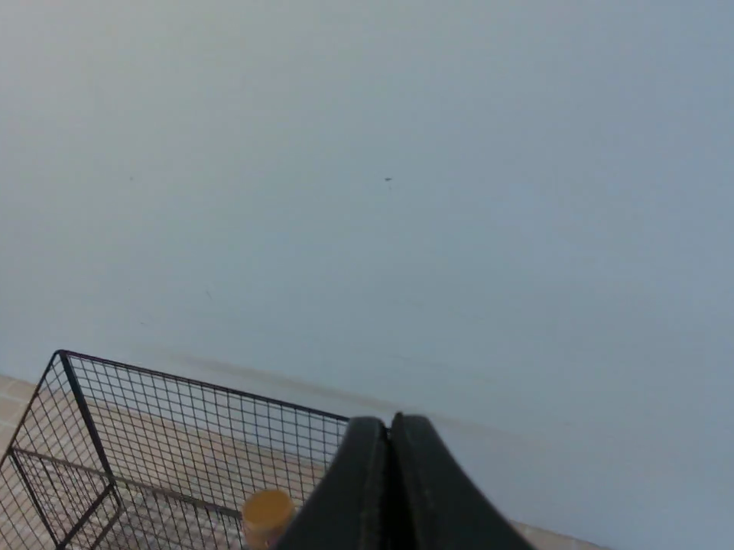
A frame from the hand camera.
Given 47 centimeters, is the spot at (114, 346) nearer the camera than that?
No

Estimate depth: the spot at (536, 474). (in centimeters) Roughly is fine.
I'd say 71 centimeters.

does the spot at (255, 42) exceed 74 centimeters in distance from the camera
No

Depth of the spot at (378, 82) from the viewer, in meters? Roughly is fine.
It's 0.49 meters away.

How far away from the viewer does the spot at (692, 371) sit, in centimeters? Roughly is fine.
Close to 56 centimeters.

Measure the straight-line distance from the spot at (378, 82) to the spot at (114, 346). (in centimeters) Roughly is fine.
My estimate is 52 centimeters.

